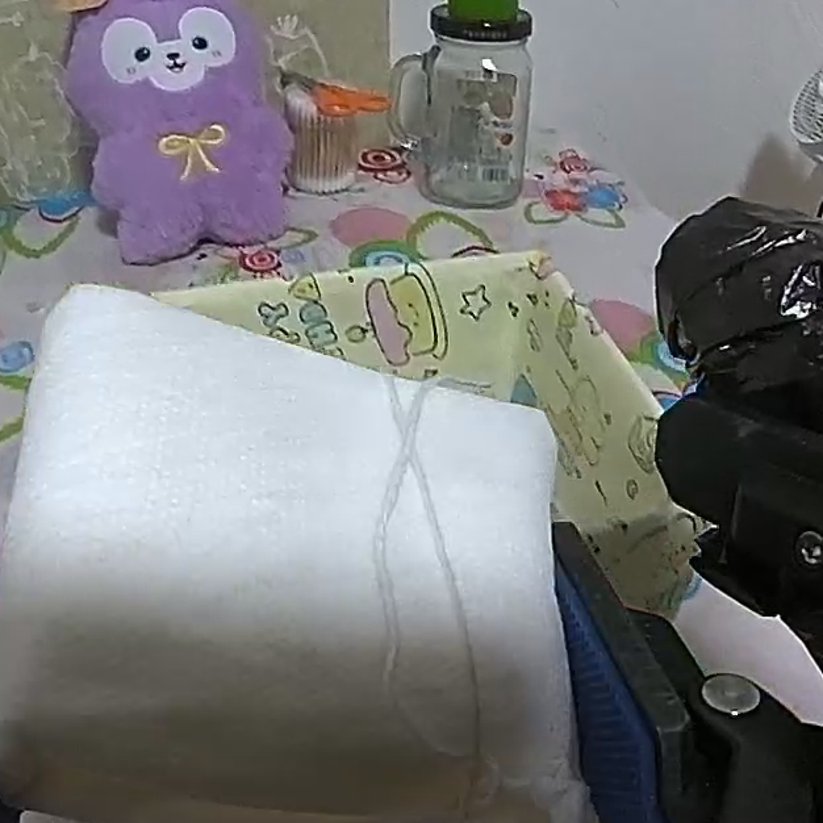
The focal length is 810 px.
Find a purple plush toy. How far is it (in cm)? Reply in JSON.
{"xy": [189, 166], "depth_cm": 50.6}
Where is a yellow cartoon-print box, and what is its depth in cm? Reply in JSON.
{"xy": [504, 326], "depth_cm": 34.0}
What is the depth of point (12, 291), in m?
0.51
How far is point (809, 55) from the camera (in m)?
0.74
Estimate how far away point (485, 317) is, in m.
0.34
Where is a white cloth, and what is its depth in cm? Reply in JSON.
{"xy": [189, 671], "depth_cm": 7.4}
